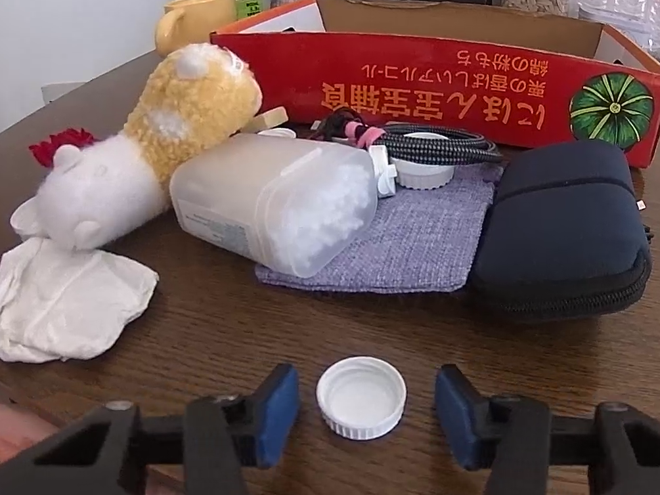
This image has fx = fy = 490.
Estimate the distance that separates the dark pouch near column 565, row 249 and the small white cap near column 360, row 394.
9.1 centimeters.
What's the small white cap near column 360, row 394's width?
2.9 centimeters.
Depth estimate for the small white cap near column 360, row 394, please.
16.1 centimeters.
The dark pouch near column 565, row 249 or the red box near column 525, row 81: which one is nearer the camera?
The dark pouch.
